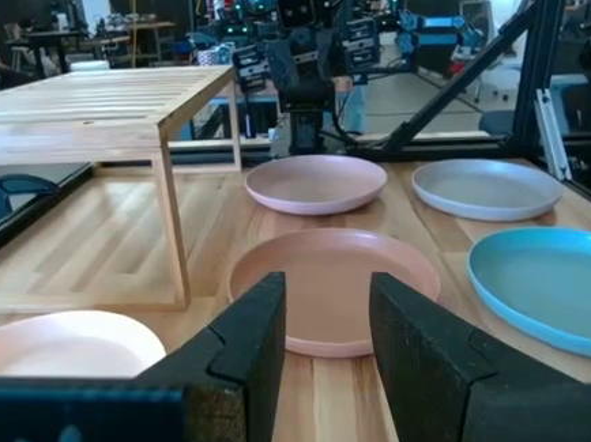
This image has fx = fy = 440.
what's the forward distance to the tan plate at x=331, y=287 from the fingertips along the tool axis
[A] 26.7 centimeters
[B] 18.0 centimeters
[A] 26.7 centimeters
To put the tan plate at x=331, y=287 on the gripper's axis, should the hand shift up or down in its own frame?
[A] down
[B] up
[A] down
